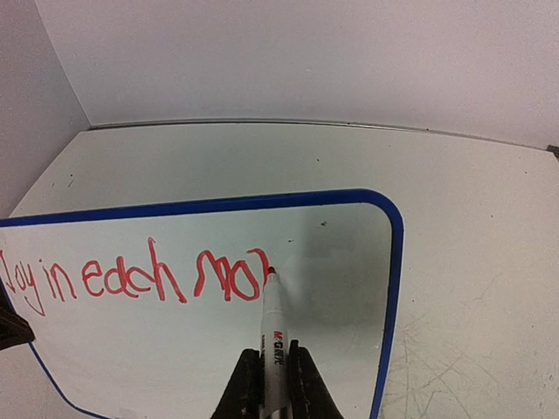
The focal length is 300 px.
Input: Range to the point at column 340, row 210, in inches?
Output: I'd estimate 5.2 inches.
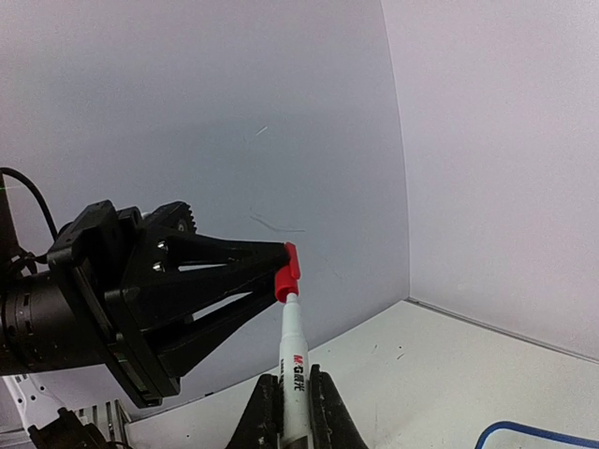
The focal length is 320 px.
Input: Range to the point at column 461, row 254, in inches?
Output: I'd estimate 26.8 inches.
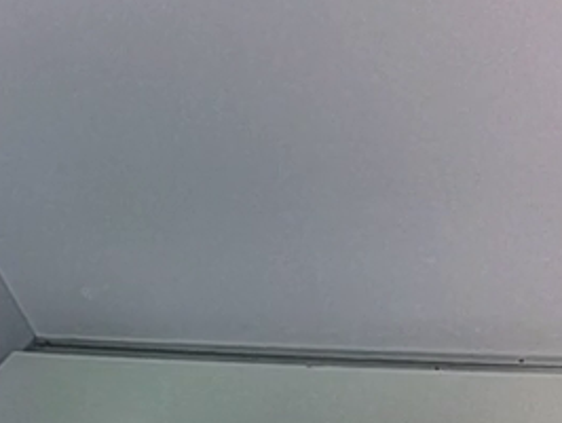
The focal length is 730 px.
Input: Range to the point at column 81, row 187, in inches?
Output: I'd estimate 31.6 inches.
